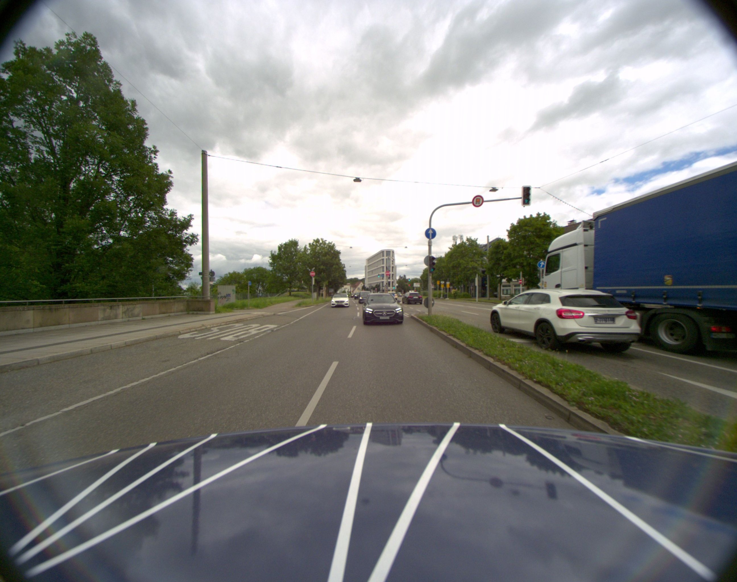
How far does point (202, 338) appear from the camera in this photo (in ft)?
31.4

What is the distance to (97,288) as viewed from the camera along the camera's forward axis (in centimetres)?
1203

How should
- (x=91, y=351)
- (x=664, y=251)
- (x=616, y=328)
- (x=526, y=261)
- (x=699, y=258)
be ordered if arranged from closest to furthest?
(x=616, y=328) → (x=699, y=258) → (x=664, y=251) → (x=91, y=351) → (x=526, y=261)

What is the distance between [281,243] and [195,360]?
185 ft

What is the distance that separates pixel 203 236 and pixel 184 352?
1264cm

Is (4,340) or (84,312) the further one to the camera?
(84,312)

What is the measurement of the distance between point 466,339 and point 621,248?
16.6ft

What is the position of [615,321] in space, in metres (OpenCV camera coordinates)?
(4.51, 0.51, 4.75)

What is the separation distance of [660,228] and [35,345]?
677 inches

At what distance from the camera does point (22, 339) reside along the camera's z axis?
8.21 m

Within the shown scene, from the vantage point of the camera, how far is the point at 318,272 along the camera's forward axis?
35.1 meters

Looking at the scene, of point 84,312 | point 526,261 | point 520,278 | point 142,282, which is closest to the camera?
point 84,312

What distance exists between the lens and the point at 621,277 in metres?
7.42

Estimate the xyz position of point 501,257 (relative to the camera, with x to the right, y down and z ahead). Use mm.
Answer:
(19066, -5260, 37422)

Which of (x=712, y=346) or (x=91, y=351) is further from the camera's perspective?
(x=91, y=351)

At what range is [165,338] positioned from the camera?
8.84 metres

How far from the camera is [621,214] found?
24.2ft

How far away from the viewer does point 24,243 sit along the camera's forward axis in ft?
35.0

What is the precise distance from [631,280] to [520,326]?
3183 mm

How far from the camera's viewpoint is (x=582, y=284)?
8829 mm

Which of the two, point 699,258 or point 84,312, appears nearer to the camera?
point 699,258

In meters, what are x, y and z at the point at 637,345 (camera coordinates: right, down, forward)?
(4.72, 0.92, 4.56)

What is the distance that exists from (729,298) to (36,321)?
61.8 feet
